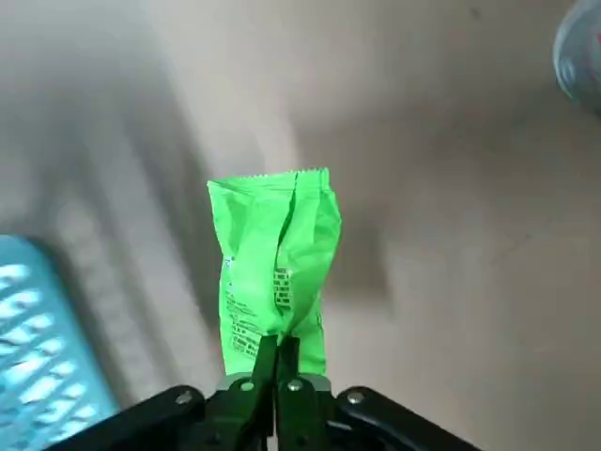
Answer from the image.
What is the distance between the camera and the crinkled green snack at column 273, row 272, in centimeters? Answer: The camera is 14.0 centimeters from the crinkled green snack at column 273, row 272.
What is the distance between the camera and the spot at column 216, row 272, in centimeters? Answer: The camera is 24.4 centimeters from the spot at column 216, row 272.
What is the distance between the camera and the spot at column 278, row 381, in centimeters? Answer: The camera is 11.5 centimeters from the spot at column 278, row 381.
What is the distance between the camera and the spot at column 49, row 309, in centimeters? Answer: The camera is 24.4 centimeters from the spot at column 49, row 309.
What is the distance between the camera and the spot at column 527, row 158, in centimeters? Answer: The camera is 18.3 centimeters from the spot at column 527, row 158.
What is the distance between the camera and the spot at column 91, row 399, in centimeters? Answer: The camera is 26.3 centimeters from the spot at column 91, row 399.
